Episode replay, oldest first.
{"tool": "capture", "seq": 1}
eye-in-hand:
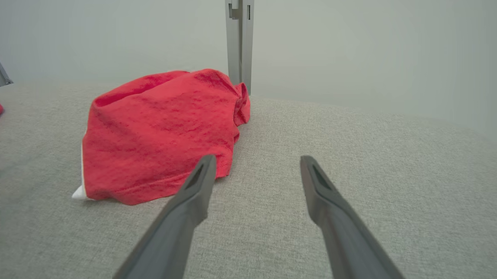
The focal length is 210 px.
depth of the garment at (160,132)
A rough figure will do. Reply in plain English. Along the camera's viewing axis, the garment at (160,132) is 21 cm out.
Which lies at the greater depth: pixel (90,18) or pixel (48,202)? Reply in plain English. Of pixel (90,18) and pixel (48,202), the one with the larger depth is pixel (90,18).
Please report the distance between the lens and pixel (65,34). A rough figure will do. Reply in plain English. Along the camera's viewing axis, pixel (65,34) is 72 cm out.
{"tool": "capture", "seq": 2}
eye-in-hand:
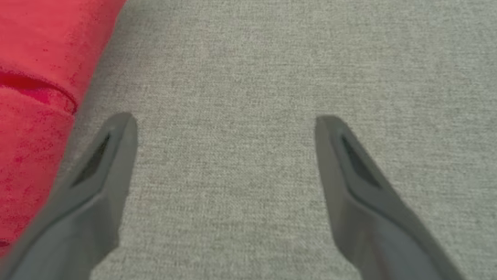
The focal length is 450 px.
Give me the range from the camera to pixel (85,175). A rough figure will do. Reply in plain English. The depth of pixel (85,175) is 9 cm.
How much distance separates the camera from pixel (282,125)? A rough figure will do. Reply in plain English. Pixel (282,125) appears at a camera distance of 19 cm.
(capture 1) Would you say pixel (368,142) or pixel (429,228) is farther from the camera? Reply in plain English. Of pixel (368,142) and pixel (429,228), the camera is farther from pixel (368,142).
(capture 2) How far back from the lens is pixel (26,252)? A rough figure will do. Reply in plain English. The camera sees pixel (26,252) at a depth of 7 cm.
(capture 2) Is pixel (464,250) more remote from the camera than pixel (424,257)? yes
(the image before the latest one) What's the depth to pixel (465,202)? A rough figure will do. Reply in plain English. Measured from the camera, pixel (465,202) is 21 cm away.
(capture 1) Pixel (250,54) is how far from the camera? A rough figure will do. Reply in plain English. The depth of pixel (250,54) is 66 cm.
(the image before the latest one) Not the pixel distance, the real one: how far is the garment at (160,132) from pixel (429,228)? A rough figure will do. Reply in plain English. Pixel (429,228) lies at a distance from the garment at (160,132) of about 27 cm.
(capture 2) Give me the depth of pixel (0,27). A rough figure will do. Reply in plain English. Measured from the camera, pixel (0,27) is 16 cm away.
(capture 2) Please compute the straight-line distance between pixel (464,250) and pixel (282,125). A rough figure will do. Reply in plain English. The segment joining pixel (464,250) and pixel (282,125) has a length of 8 cm.
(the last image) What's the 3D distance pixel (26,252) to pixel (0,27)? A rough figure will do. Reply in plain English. In the real scene, pixel (26,252) and pixel (0,27) are separated by 13 cm, point to point.
